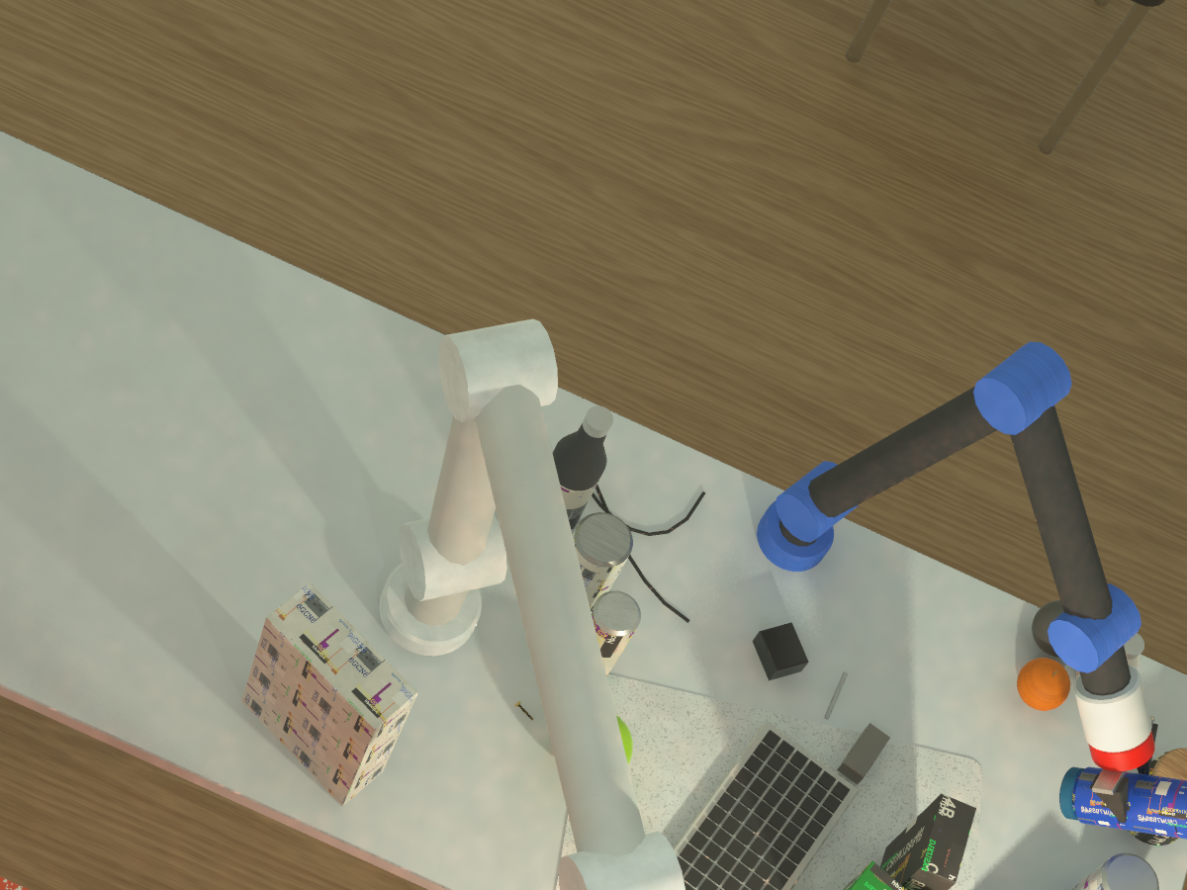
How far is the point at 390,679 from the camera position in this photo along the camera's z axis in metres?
2.51

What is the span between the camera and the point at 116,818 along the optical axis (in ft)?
11.59

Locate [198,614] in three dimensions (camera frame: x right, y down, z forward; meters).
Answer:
(-0.430, 0.184, 2.741)

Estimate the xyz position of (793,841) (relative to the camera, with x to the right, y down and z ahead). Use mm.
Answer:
(219, 434, 2762)

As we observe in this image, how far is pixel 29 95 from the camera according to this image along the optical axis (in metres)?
4.05

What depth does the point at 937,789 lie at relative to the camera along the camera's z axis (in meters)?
2.85

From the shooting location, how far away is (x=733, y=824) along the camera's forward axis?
275.1 cm

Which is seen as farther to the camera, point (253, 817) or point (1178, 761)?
point (253, 817)

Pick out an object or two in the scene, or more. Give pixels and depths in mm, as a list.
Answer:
- bottle [582, 461]: 2748 mm
- box [864, 754]: 2818 mm

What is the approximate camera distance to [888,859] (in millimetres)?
2759

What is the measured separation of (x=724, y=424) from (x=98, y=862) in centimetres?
122.5

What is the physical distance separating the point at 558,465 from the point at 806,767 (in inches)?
17.19

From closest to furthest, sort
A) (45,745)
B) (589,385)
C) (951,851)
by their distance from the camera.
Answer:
(951,851)
(45,745)
(589,385)

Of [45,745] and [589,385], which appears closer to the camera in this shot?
[45,745]

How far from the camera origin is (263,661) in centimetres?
258.8

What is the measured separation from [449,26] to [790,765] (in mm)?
1906

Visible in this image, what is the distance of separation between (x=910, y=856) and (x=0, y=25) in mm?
2235

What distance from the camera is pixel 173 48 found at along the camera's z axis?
4.15 meters
